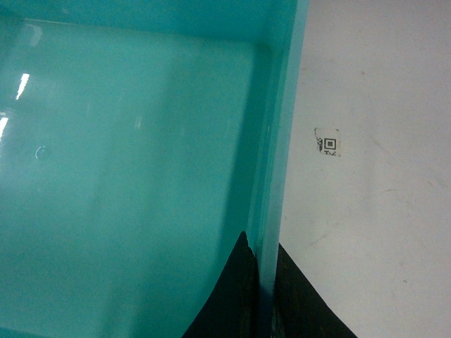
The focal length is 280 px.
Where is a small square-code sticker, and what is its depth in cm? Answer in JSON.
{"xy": [328, 137], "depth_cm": 19.9}
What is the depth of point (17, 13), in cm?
23.0
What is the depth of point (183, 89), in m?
0.21
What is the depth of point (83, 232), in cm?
18.6
